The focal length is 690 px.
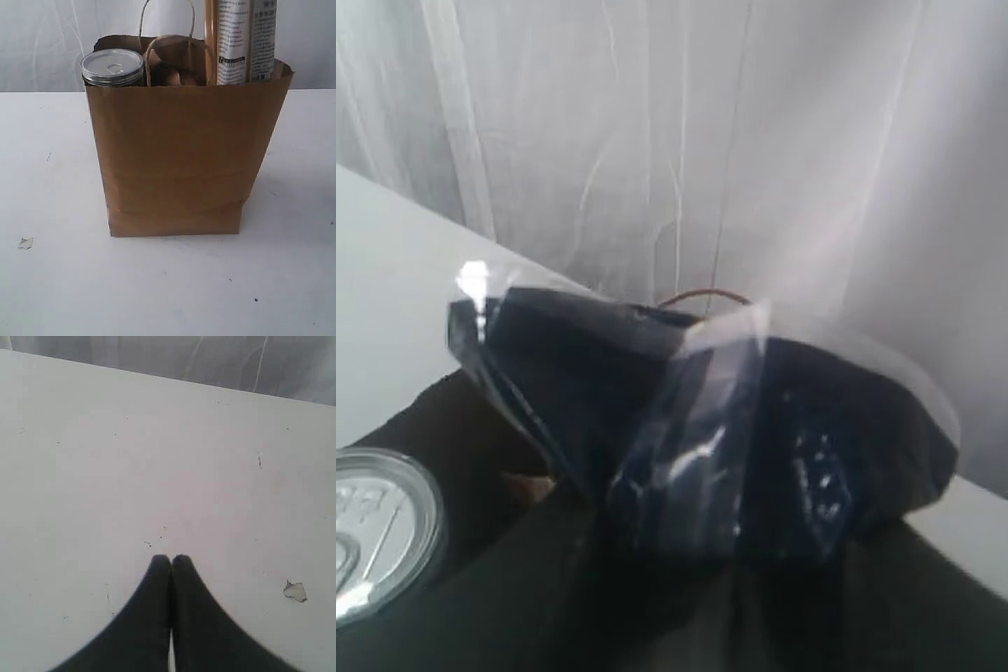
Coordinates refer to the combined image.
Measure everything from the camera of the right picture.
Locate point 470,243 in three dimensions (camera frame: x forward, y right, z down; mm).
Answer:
(859, -245, -114)

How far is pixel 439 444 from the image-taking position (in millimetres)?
316

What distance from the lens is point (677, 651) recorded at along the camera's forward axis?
0.203ft

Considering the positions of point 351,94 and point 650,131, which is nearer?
point 650,131

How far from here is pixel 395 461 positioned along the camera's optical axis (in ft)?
0.958

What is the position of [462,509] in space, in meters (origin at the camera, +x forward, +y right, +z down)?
(0.303, -0.088, 0.073)

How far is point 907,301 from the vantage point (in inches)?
25.76

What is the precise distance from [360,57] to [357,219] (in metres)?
0.331

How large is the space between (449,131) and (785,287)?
576 millimetres

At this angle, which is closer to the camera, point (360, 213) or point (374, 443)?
point (374, 443)

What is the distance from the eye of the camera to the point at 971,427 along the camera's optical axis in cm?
69.5

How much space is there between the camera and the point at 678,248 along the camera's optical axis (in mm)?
833

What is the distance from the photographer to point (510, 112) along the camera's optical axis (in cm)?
90.7

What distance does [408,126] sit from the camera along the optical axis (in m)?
1.076

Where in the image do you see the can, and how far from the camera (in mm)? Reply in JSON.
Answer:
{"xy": [344, 538], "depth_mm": 268}

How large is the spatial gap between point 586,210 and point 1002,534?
24.17 inches

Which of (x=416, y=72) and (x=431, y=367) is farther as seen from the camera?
(x=416, y=72)
